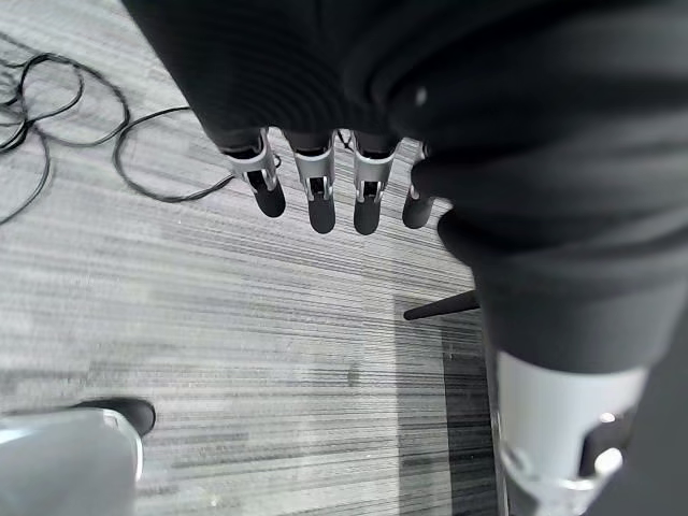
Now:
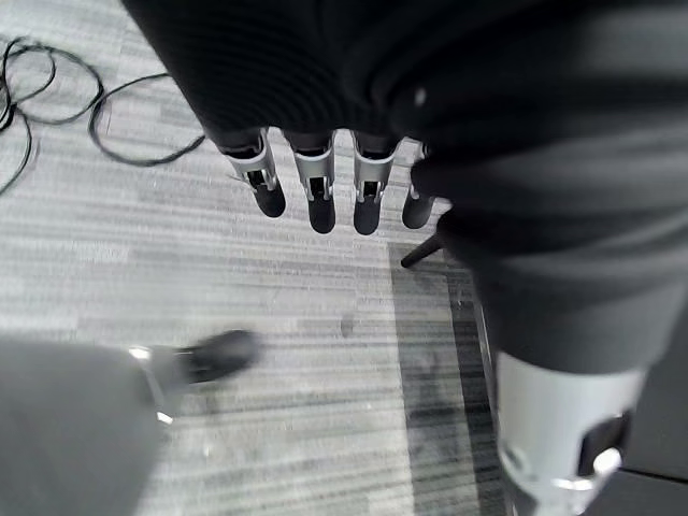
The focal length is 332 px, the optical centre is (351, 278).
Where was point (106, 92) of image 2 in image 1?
[133, 120]
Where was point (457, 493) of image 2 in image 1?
out of view
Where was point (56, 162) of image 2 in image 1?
[74, 189]
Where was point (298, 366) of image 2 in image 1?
[306, 414]
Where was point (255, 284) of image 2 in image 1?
[271, 331]
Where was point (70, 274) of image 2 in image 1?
[83, 312]
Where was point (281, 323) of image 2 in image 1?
[293, 371]
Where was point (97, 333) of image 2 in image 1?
[109, 378]
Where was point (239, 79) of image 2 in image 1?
on the gripper
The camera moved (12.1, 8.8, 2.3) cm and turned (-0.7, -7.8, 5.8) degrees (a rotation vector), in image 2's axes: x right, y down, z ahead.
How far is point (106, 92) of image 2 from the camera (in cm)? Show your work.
Match in image 1: (133, 120)
Lens distortion: small
With the camera's turn undone = (133, 120) rotated by (0.7, 7.8, -5.8) degrees = (178, 146)
Shift in x = 178 - 106 = 72 px
Pixels from centre = 178 - 351 = -173 px
Depth = (focal length × move right - pixels from centre × move ahead) / shift = (332 × 12.1 - (-173) × 2.3) / 72 = (4017.2 - (-397.9)) / 72 = 4415.1 / 72 = 61.3 cm
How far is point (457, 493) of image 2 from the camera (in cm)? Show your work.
Match in image 1: out of view, so can't triangulate
Estimated depth ≈ 63.9 cm
